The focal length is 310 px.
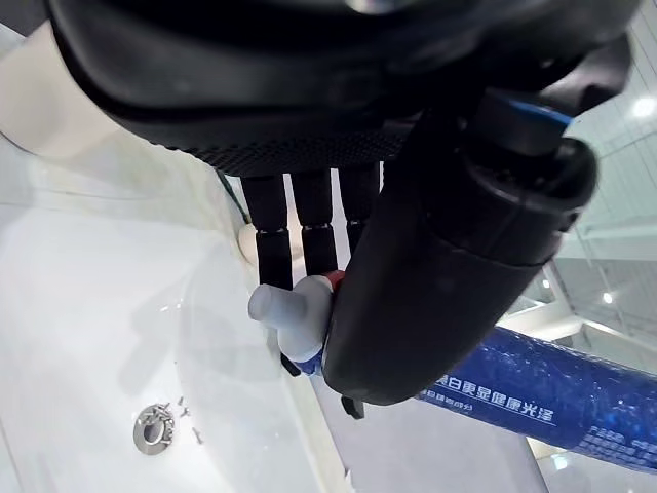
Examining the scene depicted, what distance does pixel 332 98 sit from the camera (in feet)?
0.165

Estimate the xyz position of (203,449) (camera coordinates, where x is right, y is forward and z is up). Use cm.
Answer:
(-14.8, 32.4, -19.9)

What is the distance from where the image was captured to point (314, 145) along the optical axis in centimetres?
7.2

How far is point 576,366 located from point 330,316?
0.290ft

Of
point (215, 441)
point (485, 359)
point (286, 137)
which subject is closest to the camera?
point (286, 137)

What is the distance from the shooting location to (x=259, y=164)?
0.085 meters

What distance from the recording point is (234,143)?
2.63 inches

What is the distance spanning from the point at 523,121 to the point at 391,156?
0.147 feet

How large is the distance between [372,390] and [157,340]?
30.7 centimetres

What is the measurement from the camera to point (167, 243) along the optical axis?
0.371 m

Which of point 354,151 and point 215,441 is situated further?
point 215,441

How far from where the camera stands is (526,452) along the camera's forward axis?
1.622ft

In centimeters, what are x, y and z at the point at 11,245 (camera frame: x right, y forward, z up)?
(-23.9, 21.7, 1.0)

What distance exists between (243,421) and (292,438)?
94mm

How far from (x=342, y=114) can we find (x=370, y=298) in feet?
0.113

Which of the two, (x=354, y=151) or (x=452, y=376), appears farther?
(x=452, y=376)

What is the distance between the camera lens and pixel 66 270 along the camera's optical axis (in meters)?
0.248

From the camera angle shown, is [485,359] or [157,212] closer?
[485,359]

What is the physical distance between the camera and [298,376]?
0.523 m

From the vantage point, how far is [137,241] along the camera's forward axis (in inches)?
12.84

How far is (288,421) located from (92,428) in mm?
284

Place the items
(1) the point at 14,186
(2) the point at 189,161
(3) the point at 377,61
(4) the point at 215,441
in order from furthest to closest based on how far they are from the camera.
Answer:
(2) the point at 189,161, (4) the point at 215,441, (1) the point at 14,186, (3) the point at 377,61

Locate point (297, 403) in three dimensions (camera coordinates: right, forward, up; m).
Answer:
(-0.075, 0.495, -0.230)
